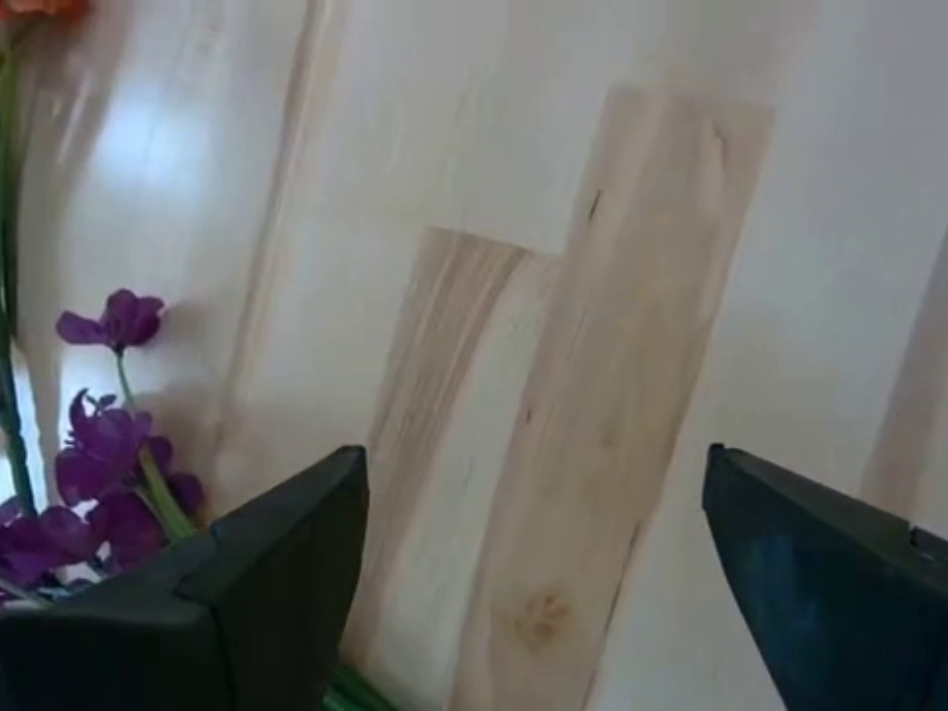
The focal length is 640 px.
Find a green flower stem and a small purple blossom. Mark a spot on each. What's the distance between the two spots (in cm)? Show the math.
Green flower stem: at (157, 484), depth: about 20.2 cm
Small purple blossom: at (127, 326), depth: about 21.2 cm
Offset across the image: about 5.3 cm
Depth offset = 21.2 - 20.2 = 1.0 cm
Distance = sqrt(offset across the image^2 + depth offset^2) = sqrt(5.3^2 + 1.0^2) = 5.4 cm
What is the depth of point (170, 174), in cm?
22.5
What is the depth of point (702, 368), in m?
0.17
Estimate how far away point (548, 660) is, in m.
0.18
